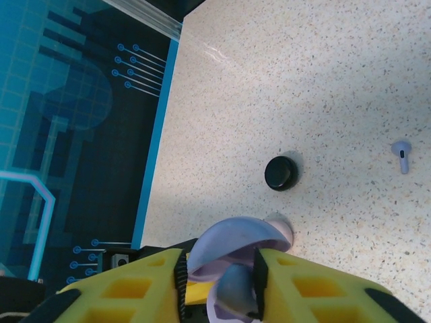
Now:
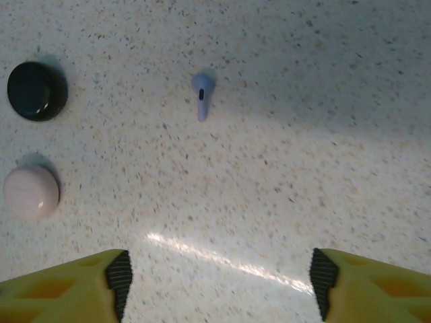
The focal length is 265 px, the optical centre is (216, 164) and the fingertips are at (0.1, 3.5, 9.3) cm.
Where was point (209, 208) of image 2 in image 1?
[425, 243]
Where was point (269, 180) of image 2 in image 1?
out of view
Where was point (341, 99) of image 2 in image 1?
out of view
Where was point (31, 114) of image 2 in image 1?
[276, 186]
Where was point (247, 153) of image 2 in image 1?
out of view
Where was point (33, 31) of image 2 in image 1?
[277, 141]
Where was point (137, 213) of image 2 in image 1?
[355, 251]
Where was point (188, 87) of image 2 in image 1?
[389, 153]
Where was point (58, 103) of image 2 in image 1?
[293, 178]
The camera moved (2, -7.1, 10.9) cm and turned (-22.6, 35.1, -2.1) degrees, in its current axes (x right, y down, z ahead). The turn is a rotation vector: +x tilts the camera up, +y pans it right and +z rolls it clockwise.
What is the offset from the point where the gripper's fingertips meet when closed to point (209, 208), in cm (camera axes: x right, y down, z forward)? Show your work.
Same point in image 1: (425, 243)
Lens distortion: small
Corrected for the turn = (425, 243) rotated by (22.6, -35.1, 2.1) degrees = (226, 131)
Parallax in y = 131 - 208 = -77 px
Pixels from centre = 131 - 164 = -33 px
Depth = (focal length · move down - pixels from centre · move ahead) / parallax = (265 · (-7.1) - (-33) · 10.9) / (-77) = (-1881.5 - (-359.7)) / (-77) = -1521.8 / (-77) = 19.8 cm
Right of the camera = (x - centre x) · depth / focal length = (209 - 216) · 19.8 / 265 = -0.5 cm
Down from the camera = (y - centre y) · depth / focal length = (208 - 164) · 19.8 / 265 = 3.3 cm
Offset = (right, down, depth) - fingertips = (-0.5, 3.3, 19.8) - (0.1, 3.5, 9.3) = (-0.6, -0.2, 10.5) cm
Would closing now pinch that exact spot? no
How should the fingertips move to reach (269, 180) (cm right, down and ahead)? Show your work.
Same point in image 1: out of view, so can't triangulate
Depth by eye ≈ 19.0 cm
Right of the camera = (x - centre x) · depth / focal length = (269 - 216) · 19.0 / 265 = 3.8 cm
Down from the camera = (y - centre y) · depth / focal length = (180 - 164) · 19.0 / 265 = 1.1 cm
Offset = (right, down, depth) - fingertips = (3.8, 1.1, 19.0) - (0.1, 3.5, 9.3) = (3.7, -2.4, 9.7) cm
Would closing now pinch that exact spot? no
